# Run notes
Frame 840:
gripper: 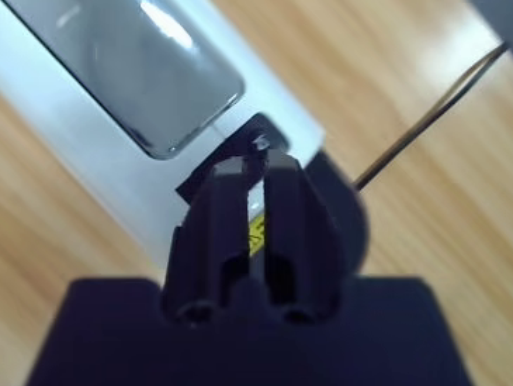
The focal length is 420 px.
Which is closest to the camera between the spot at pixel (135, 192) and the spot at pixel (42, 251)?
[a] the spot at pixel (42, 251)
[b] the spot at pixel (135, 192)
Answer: [b]
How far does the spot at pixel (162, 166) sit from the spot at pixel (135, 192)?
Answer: 1.6cm
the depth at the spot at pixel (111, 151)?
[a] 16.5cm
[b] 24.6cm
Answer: [a]
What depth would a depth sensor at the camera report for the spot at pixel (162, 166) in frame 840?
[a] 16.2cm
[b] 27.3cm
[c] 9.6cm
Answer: [a]
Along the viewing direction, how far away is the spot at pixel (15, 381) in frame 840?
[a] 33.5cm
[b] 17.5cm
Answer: [a]
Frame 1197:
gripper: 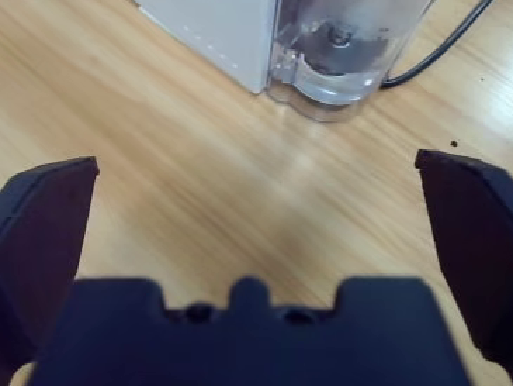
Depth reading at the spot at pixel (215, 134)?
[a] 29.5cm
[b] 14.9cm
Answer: [a]
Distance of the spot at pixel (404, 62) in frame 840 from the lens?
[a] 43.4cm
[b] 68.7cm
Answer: [a]
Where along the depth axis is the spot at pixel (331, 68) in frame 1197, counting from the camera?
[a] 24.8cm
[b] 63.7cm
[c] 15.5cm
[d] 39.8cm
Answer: [a]
